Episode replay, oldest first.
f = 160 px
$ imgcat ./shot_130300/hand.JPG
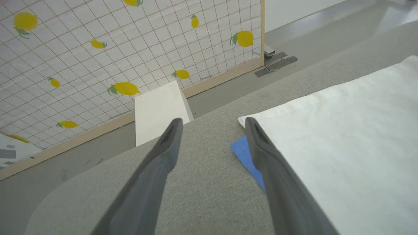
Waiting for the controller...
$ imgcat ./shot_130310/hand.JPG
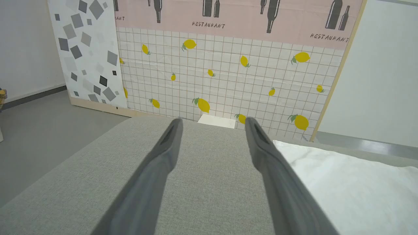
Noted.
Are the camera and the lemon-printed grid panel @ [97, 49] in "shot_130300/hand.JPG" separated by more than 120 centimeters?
No.
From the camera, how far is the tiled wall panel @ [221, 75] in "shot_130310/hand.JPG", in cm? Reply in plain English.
The camera is 94.7 centimeters from the tiled wall panel @ [221, 75] in "shot_130310/hand.JPG".
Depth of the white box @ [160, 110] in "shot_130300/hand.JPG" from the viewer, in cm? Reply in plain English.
Somewhere near 69.6 centimeters.
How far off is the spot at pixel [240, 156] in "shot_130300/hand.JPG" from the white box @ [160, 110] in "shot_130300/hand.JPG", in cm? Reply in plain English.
About 52.1 centimeters, straight-line.
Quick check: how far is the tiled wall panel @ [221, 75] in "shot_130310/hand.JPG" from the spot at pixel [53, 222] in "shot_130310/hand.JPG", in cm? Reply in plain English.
Estimated: 87.8 centimeters.
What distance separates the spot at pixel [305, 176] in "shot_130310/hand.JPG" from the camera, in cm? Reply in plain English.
The depth is 31.1 centimeters.
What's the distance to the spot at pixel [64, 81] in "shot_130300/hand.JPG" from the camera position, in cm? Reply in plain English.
That's 62.7 centimeters.
